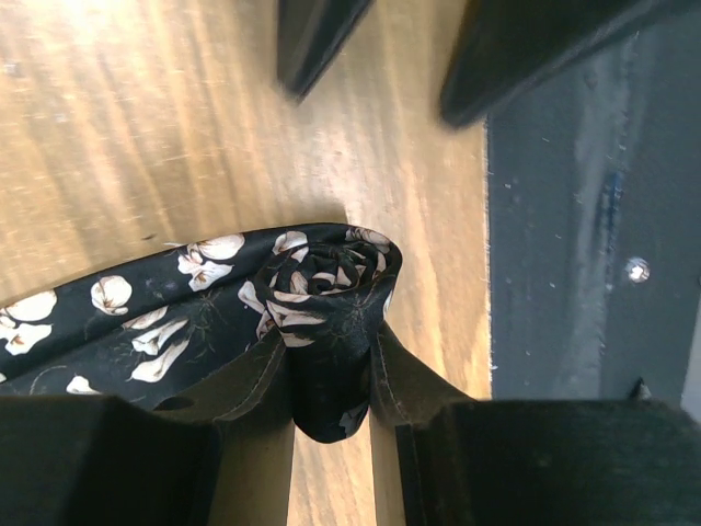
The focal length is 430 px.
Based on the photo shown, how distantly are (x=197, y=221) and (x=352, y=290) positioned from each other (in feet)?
0.197

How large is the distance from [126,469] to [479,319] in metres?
0.162

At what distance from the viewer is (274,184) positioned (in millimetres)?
138

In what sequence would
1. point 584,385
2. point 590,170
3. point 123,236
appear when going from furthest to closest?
point 584,385 → point 590,170 → point 123,236

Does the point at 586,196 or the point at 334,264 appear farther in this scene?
the point at 586,196

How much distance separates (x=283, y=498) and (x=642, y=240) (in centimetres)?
18.9

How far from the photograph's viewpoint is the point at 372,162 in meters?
0.146

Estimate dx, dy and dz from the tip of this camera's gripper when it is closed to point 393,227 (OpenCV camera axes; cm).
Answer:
(2.1, -3.4, 0.7)

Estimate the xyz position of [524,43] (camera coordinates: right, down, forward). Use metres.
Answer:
(0.046, -0.060, 0.114)

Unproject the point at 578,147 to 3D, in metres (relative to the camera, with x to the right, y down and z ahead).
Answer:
(0.090, -0.048, 0.169)

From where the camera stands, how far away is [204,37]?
0.118 metres

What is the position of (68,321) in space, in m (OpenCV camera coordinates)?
(-0.085, 0.016, 0.126)

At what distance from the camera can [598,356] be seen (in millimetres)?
213

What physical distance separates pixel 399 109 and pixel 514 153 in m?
0.051

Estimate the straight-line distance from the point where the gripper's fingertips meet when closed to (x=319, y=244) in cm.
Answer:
3.2

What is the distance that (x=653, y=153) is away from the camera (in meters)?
0.180

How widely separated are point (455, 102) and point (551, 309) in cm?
10.9

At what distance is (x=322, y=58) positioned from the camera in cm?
10.0

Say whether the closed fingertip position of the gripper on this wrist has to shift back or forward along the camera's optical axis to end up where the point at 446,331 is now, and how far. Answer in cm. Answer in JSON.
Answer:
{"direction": "forward", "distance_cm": 3.1}

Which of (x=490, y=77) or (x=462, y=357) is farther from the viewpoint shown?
(x=462, y=357)

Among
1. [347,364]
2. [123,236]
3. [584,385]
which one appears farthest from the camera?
[584,385]

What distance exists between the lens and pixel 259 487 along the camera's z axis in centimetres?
7.6

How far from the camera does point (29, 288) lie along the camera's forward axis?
0.414 ft

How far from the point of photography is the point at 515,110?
0.156 metres

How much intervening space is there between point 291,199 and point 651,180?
0.515ft

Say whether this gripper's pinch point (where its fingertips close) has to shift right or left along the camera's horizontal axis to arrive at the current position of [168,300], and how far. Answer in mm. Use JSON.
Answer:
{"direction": "left", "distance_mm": 52}

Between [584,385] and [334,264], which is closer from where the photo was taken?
[334,264]
